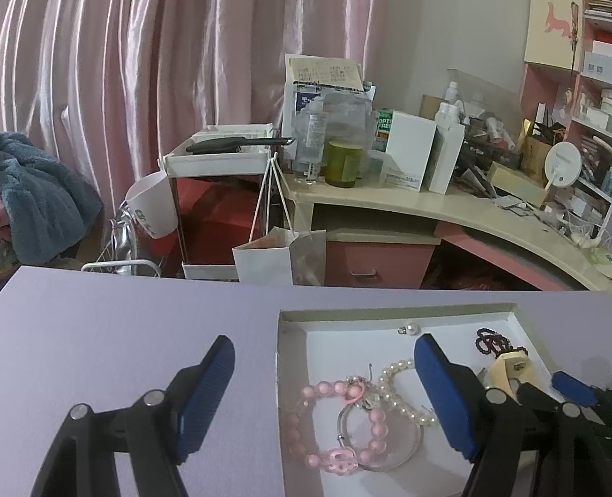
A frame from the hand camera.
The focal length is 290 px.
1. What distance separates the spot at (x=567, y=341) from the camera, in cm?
26.8
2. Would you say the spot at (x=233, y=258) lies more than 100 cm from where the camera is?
no
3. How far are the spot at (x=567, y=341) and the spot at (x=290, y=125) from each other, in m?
0.695
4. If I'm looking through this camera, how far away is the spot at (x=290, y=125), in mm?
639
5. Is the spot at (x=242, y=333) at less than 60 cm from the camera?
yes
